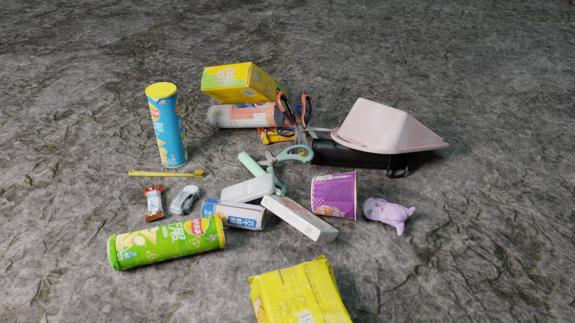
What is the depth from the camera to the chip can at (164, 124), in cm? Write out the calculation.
Opposite edges: (159, 82), (174, 168)
Physical span across the line of sight ≈ 21.4 cm
Span in the image = √((174 − 159)² + (168 − 82)²) = 87 px
Focal length ≈ 410 px
Distance = focal length × physical span / span in the image = 410 × 21.4 / 87 = 100.9 cm
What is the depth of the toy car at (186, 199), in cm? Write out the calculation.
Opposite edges: (195, 185), (175, 214)
Physical span across the line of sight ≈ 8.0 cm
Span in the image = √((195 − 175)² + (214 − 185)²) = 35 px
Distance = focal length × physical span / span in the image = 410 × 8.0 / 35 = 93.7 cm
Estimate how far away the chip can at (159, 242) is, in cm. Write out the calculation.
Opposite edges: (107, 254), (223, 231)
Physical span across the line of sight ≈ 23.5 cm
Span in the image = √((223 − 107)² + (254 − 231)²) = 118 px
Distance = focal length × physical span / span in the image = 410 × 23.5 / 118 = 81.7 cm
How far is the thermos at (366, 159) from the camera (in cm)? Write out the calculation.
Opposite edges: (311, 148), (409, 165)
Physical span across the line of sight ≈ 25.0 cm
Span in the image = √((409 − 311)² + (165 − 148)²) = 99 px
Distance = focal length × physical span / span in the image = 410 × 25.0 / 99 = 103.5 cm
